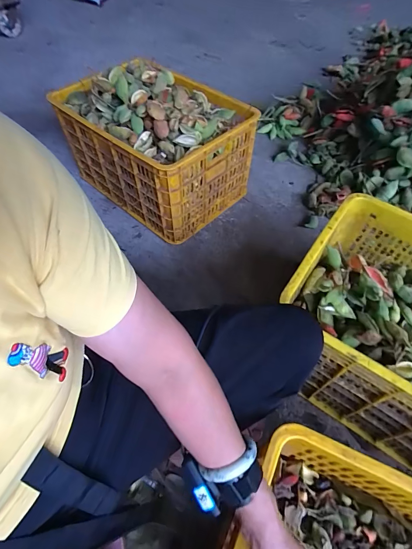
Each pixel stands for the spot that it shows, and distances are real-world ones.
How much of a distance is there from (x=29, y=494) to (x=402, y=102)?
1396 millimetres

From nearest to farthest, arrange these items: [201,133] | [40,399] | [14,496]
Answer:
[40,399] → [14,496] → [201,133]

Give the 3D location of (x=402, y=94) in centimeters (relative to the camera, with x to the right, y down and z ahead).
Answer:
(67.8, -62.4, 108.1)

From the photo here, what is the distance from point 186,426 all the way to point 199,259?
2.446 ft

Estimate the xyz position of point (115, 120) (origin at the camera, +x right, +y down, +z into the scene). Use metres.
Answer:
(-0.275, -0.465, 0.946)

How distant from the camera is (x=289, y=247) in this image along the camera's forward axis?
108.5 cm

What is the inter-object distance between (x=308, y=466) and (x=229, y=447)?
0.342 meters

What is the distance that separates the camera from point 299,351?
16.78 inches

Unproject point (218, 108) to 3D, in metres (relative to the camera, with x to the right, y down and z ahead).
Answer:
(0.041, -0.563, 1.057)

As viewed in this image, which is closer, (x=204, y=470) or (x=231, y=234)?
(x=204, y=470)

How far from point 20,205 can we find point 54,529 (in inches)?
13.36

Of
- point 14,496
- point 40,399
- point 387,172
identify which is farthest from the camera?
point 387,172

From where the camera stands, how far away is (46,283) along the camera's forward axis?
20.8 cm

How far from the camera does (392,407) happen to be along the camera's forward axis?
60.4cm

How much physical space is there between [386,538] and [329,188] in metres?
1.019

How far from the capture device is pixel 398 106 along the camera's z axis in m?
1.085

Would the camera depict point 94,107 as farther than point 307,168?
No

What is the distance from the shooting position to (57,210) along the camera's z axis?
0.200 m

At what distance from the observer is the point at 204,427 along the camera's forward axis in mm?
333

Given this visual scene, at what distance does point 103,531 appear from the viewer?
0.376 meters

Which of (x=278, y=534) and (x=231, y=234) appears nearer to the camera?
(x=278, y=534)

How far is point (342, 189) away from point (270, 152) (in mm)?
387

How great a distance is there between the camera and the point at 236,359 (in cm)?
43.5
